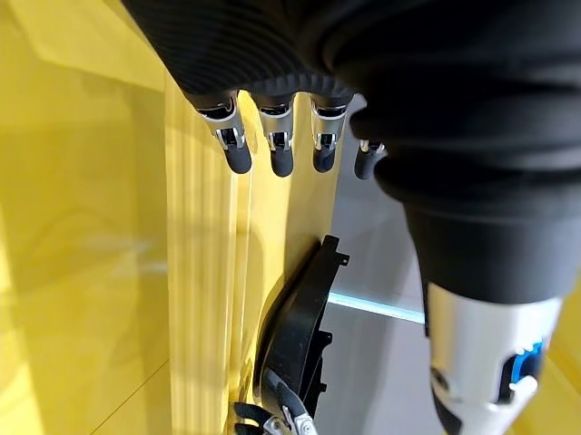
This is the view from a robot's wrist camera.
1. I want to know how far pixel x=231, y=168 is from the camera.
16.5 centimetres
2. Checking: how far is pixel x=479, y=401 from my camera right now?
6.4 centimetres
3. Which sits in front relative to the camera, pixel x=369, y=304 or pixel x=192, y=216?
pixel x=192, y=216
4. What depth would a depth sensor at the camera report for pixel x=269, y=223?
25.3 centimetres
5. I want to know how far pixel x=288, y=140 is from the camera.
16.5 centimetres
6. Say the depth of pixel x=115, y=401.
45.3 centimetres
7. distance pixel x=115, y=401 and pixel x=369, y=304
78.6 centimetres
